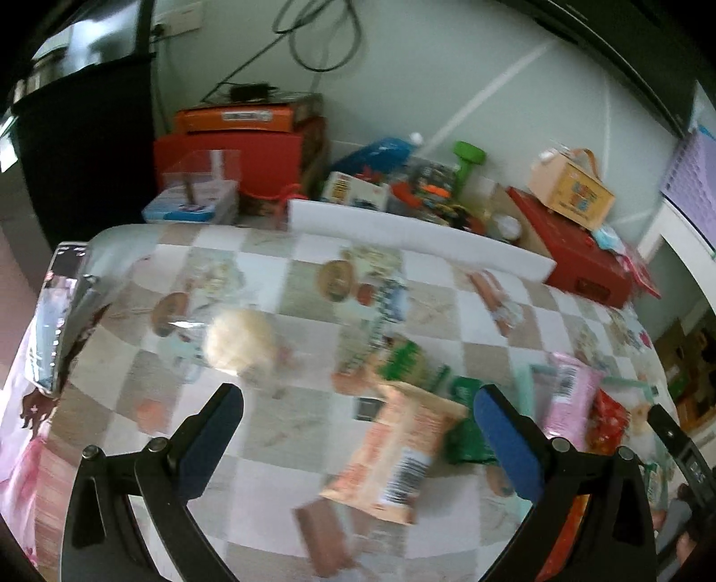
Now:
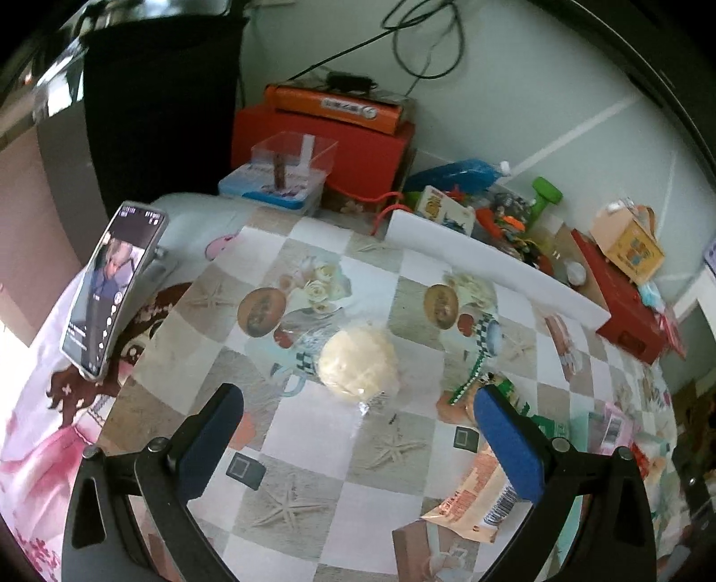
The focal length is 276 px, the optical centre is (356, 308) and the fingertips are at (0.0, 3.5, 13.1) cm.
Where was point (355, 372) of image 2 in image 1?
[225, 349]
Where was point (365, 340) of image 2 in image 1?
[233, 320]
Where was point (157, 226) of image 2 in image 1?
[83, 257]
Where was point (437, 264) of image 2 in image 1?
[336, 242]
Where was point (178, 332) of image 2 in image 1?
[104, 342]
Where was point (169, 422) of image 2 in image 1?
[102, 417]
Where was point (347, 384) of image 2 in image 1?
[221, 361]
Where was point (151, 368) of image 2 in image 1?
[84, 373]
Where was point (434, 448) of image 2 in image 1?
[331, 422]
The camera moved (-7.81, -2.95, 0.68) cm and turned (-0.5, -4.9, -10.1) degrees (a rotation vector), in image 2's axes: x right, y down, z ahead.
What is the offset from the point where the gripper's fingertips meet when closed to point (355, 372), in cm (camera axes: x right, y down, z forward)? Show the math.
In image 1: (225, 349)
Lens distortion: too large to triangulate
Depth by eye: about 17.3 cm
Right of the camera = (x - centre x) * depth / focal length = (355 - 356) * 17.3 / 276 = -0.1 cm
Down from the camera = (y - centre y) * depth / focal length = (372 - 308) * 17.3 / 276 = 4.0 cm
From the fingertips = (right, down, depth) - fingertips = (-0.1, 4.0, 17.3) - (0.0, 3.5, 13.1) = (-0.1, 0.5, 4.2) cm
Is that point where the fingertips would close? no
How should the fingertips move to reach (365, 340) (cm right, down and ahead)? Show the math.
In image 1: (233, 320)
Lens distortion: too large to triangulate
Depth by eye: about 17.7 cm
Right of the camera = (x - centre x) * depth / focal length = (365 - 356) * 17.7 / 276 = 0.6 cm
Down from the camera = (y - centre y) * depth / focal length = (340 - 308) * 17.7 / 276 = 2.1 cm
From the fingertips = (right, down, depth) - fingertips = (0.6, 2.1, 17.7) - (0.0, 3.5, 13.1) = (0.6, -1.4, 4.6) cm
Is that point where the fingertips would close? no
